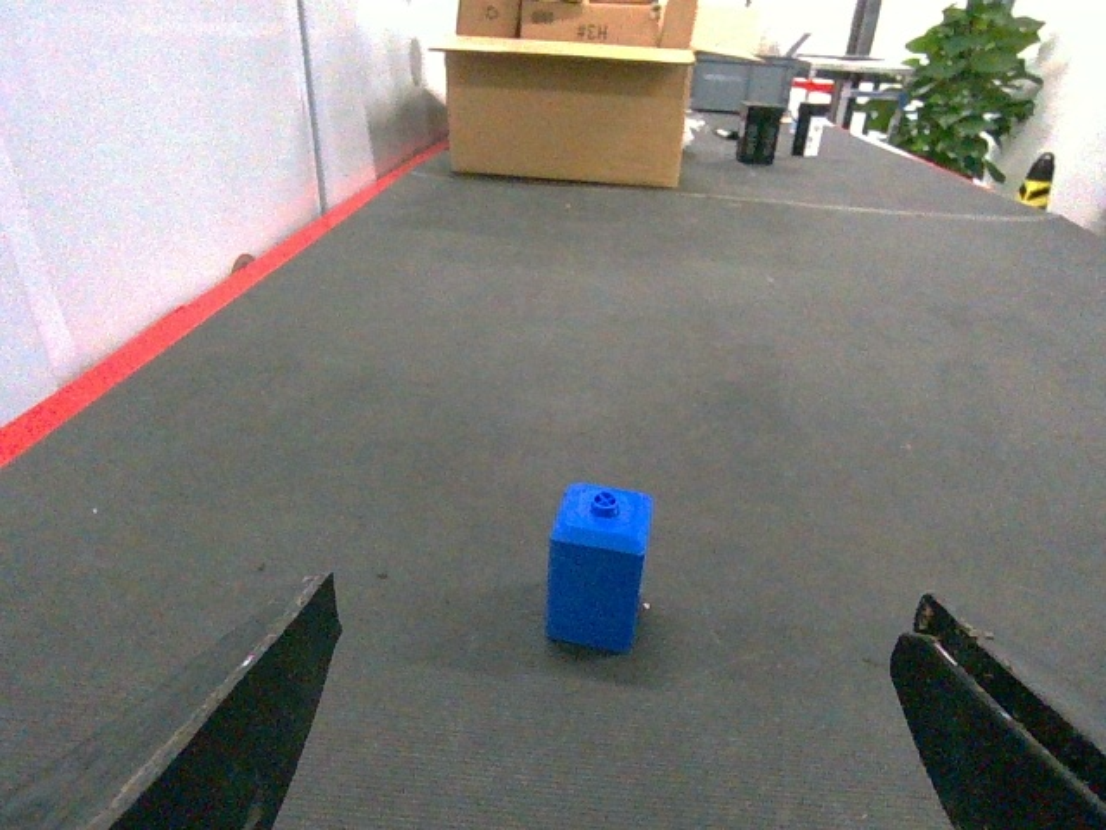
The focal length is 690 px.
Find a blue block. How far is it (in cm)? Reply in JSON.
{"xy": [600, 568], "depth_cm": 33.1}
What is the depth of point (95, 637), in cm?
35.4
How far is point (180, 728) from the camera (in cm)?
6.9
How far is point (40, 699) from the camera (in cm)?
32.2
